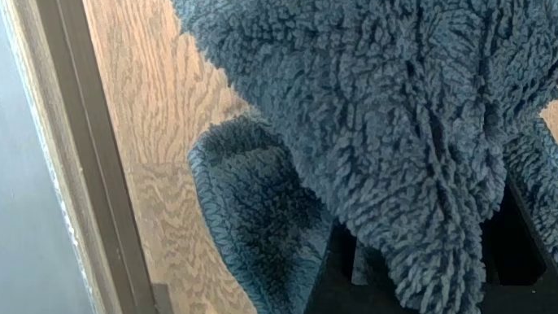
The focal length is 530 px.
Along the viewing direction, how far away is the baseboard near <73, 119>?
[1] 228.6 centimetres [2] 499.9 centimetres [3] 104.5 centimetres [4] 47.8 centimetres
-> 4
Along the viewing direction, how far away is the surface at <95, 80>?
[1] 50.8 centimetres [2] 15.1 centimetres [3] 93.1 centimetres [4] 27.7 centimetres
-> 1
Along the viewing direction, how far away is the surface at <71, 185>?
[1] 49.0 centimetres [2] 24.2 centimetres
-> 1
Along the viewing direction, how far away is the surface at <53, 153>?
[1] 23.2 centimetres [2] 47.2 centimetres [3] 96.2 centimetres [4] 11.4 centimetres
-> 2
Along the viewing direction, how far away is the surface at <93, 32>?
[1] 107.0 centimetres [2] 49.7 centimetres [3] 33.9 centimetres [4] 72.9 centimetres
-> 2
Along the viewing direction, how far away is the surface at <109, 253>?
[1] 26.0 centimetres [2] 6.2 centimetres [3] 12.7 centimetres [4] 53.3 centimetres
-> 4
